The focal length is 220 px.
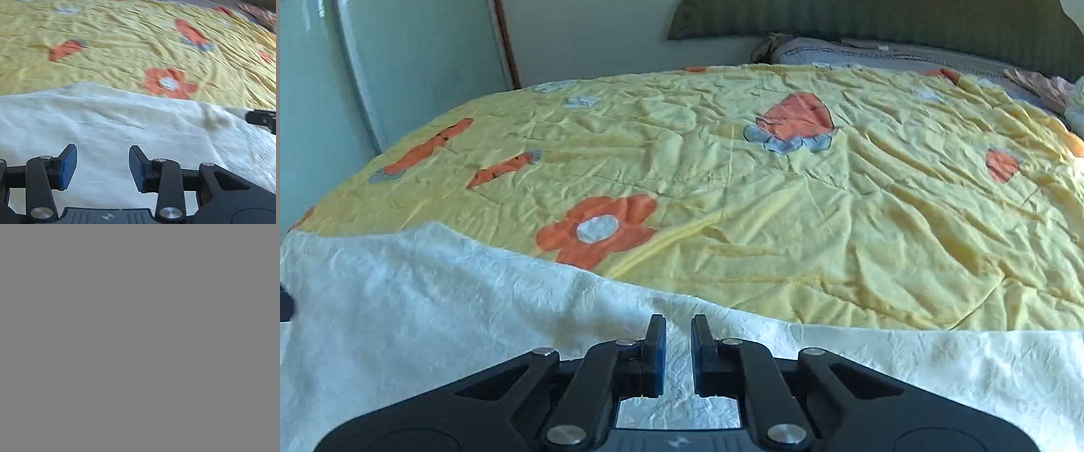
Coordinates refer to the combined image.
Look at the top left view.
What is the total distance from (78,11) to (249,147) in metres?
0.55

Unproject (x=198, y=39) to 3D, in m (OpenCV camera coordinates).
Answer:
(0.169, -0.192, 0.558)

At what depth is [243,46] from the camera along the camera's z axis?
2.002ft

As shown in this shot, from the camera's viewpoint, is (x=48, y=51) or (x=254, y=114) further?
(x=48, y=51)

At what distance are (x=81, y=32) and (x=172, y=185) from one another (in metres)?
0.46

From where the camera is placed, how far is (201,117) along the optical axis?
1.038ft

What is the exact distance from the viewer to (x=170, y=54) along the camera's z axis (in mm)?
461

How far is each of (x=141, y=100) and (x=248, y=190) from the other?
233 millimetres

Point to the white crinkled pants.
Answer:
(57, 124)

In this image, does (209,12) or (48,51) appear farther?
(209,12)

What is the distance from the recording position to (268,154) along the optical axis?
0.29 meters

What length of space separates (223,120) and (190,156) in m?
0.10

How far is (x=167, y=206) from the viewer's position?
6.6 centimetres

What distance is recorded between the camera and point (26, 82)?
305 millimetres

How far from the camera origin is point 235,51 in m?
0.56

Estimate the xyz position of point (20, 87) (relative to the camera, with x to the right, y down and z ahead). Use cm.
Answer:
(-17.5, -3.6, 29.5)

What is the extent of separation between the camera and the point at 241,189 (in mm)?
77

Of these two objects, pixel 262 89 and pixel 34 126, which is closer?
pixel 34 126
